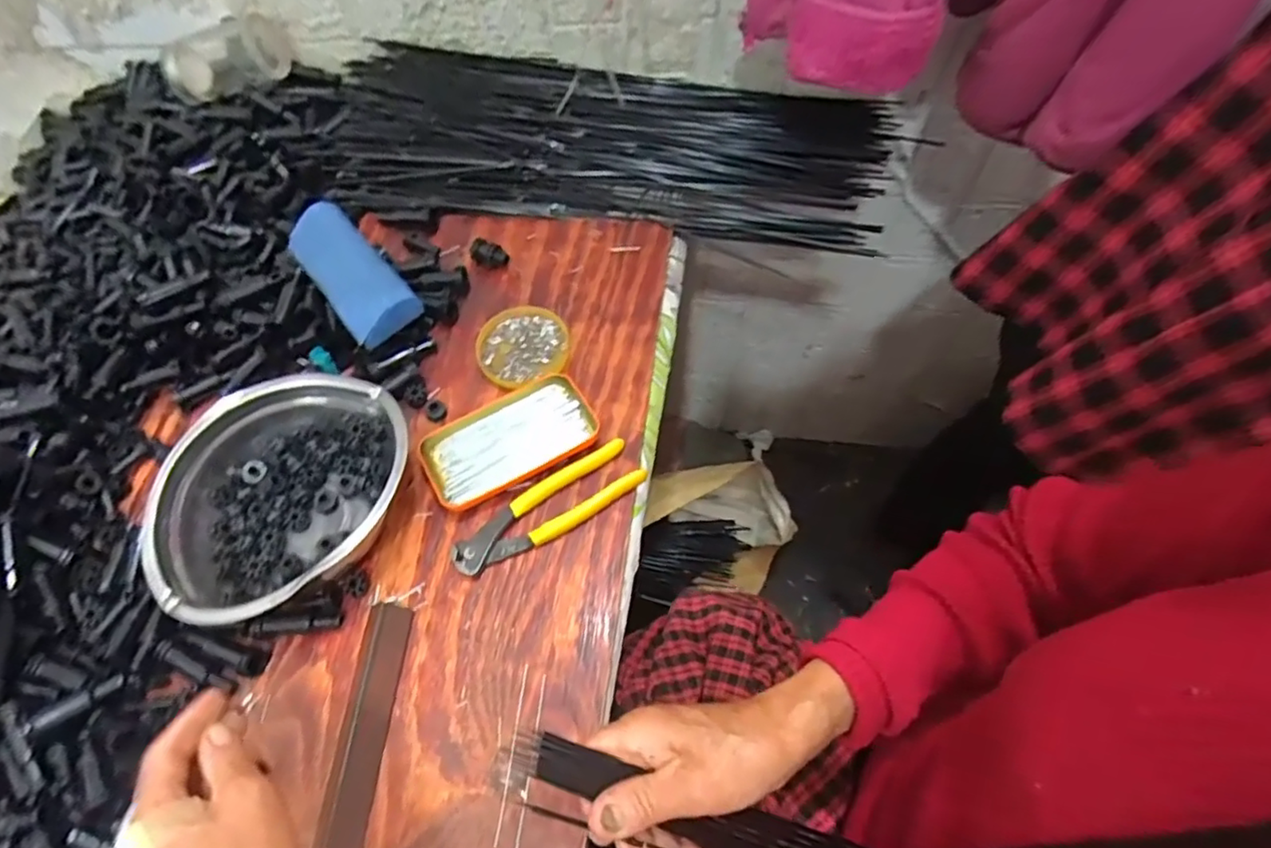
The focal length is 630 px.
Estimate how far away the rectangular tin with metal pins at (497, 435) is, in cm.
52.3
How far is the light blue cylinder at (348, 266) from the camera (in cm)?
57.0
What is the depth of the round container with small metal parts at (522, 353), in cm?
57.1
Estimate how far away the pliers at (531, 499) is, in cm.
49.7
